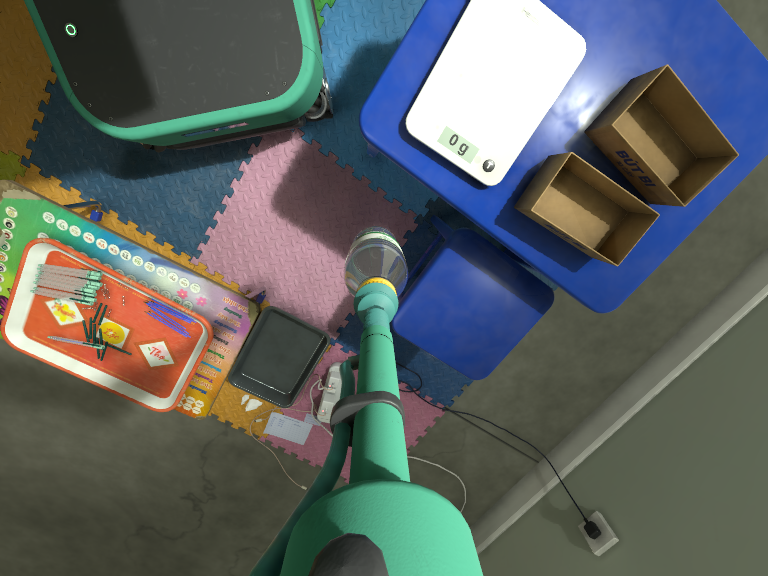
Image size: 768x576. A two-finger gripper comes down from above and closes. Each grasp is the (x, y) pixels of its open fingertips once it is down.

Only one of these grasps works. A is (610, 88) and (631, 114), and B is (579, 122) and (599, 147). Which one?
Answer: A

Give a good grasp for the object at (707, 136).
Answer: [[632, 196], [659, 169]]

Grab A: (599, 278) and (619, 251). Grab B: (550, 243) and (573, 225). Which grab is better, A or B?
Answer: B

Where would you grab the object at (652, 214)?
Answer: [[593, 195], [609, 173]]

